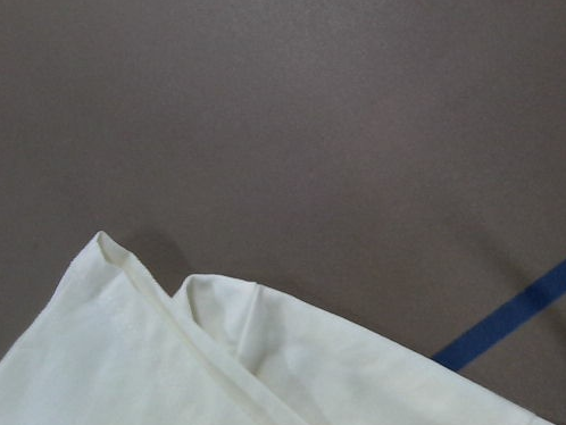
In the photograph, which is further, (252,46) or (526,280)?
(252,46)

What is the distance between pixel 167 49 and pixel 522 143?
154 millimetres

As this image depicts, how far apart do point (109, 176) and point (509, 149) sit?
0.17 meters

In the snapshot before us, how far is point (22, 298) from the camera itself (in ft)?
0.75

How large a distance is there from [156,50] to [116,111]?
3.2 cm

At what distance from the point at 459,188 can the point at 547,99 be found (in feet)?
0.16

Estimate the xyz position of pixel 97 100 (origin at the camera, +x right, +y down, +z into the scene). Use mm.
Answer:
(-82, -50, 233)

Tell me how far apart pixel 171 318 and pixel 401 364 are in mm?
92

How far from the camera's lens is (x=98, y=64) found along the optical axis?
23.5 cm

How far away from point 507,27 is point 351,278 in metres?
0.12

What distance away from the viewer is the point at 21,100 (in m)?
0.24

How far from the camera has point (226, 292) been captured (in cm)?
21.1

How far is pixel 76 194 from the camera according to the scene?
0.755ft

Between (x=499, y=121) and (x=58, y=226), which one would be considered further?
(x=58, y=226)

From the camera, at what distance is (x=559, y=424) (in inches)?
7.59

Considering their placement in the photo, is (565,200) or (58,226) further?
(58,226)

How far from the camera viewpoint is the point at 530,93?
0.676 feet

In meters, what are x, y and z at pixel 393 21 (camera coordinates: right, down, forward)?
(0.046, -0.080, 0.217)

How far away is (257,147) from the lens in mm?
220

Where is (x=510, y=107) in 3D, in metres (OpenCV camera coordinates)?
(0.090, -0.042, 0.207)

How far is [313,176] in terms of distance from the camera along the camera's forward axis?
216mm
